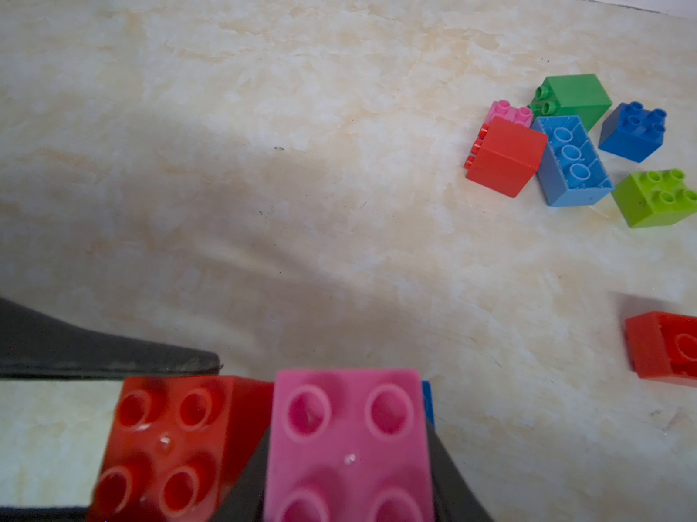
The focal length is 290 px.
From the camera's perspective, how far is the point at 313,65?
277mm

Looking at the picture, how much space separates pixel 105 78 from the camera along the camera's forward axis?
274 millimetres

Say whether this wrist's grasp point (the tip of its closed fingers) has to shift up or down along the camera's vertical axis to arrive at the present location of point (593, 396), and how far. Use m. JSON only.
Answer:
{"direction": "down", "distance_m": 0.024}

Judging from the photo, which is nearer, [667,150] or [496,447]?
[496,447]

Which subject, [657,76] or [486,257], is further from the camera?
[657,76]

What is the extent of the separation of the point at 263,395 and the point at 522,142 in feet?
0.700

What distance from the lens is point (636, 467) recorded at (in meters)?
0.156

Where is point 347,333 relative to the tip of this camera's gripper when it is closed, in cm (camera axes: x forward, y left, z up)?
(8.7, 0.1, 0.6)

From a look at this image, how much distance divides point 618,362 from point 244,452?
0.210 meters

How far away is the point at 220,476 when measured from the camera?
0.075 metres

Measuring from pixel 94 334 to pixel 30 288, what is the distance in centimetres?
19.2

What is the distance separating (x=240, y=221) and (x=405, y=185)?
0.413 feet

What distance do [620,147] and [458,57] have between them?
15.7 centimetres

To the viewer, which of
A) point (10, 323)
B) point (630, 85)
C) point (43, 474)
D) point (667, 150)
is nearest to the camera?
point (10, 323)

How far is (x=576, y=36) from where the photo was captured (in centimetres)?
28.9

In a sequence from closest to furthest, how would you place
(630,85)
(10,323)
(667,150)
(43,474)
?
(10,323) → (43,474) → (667,150) → (630,85)

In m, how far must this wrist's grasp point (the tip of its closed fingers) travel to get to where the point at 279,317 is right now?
0.102

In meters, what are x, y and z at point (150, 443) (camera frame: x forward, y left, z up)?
(0.078, 0.052, -0.044)

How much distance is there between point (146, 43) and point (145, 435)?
1.197 ft

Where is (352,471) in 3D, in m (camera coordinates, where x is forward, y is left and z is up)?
(0.057, -0.001, -0.037)

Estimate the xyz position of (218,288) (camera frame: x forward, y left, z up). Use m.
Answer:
(0.195, 0.086, -0.017)

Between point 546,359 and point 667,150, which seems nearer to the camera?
point 546,359

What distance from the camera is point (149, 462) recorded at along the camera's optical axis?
0.076m

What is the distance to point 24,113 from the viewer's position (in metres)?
0.259

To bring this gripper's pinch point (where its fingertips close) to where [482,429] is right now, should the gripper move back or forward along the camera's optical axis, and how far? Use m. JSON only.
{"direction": "forward", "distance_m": 0.066}

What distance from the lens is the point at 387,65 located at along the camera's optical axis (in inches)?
10.86

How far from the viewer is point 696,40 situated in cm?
28.4
